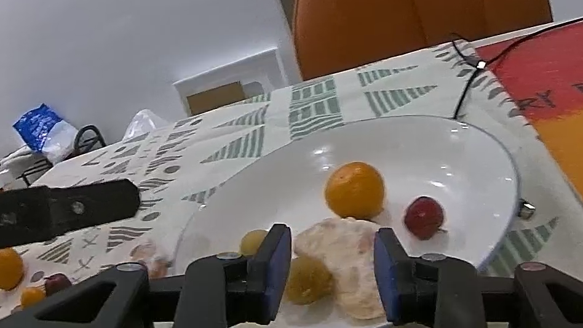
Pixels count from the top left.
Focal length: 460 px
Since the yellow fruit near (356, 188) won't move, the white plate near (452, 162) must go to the left in the image to meet it.
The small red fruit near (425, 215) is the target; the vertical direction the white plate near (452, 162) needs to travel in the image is down.
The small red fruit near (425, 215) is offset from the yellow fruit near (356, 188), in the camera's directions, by 3.7 cm to the right, 1.2 cm down and 3.1 cm back.
